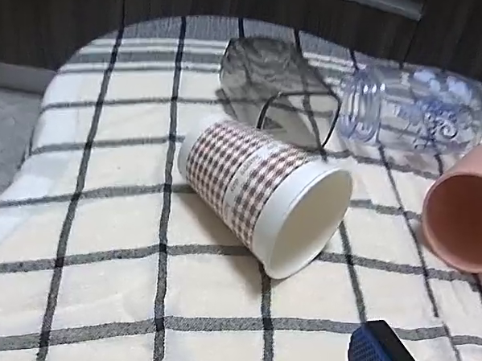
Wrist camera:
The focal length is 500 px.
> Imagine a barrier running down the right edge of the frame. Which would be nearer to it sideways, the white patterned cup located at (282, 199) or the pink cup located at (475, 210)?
The pink cup.
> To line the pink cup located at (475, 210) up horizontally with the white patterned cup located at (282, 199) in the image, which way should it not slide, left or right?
Right.
